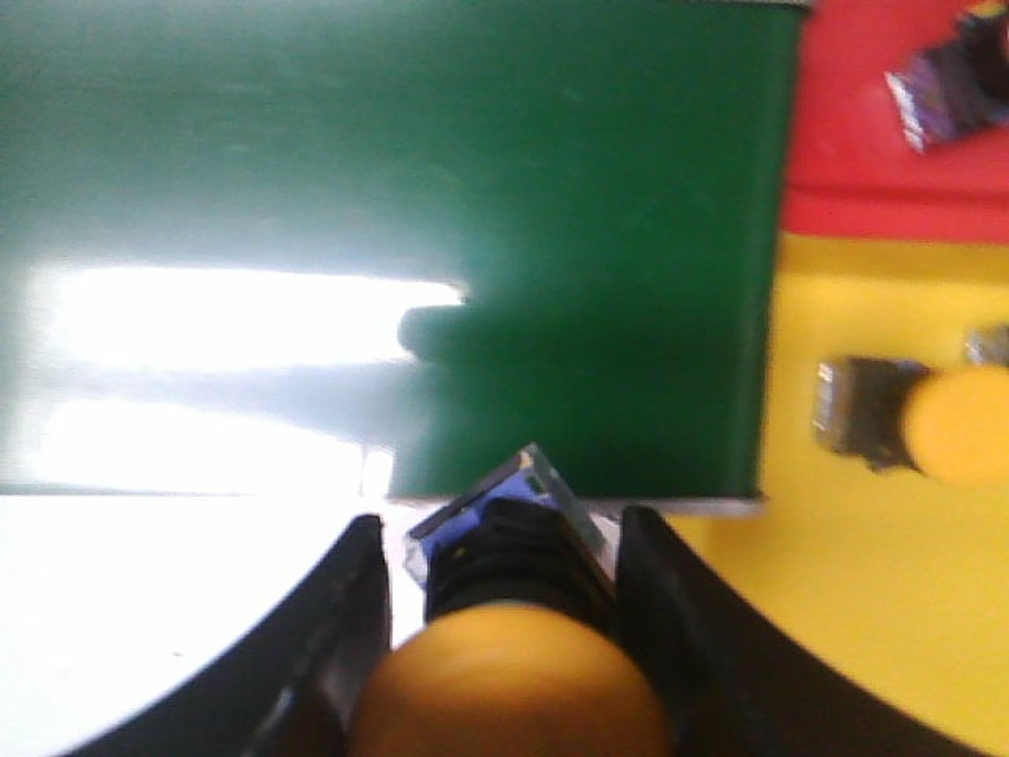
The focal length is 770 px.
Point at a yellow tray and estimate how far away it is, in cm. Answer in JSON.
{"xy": [880, 568], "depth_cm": 30.2}
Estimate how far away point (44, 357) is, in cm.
22.1
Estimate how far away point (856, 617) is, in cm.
30.2
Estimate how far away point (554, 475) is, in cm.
15.9
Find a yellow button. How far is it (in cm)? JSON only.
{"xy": [954, 418], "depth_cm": 22.3}
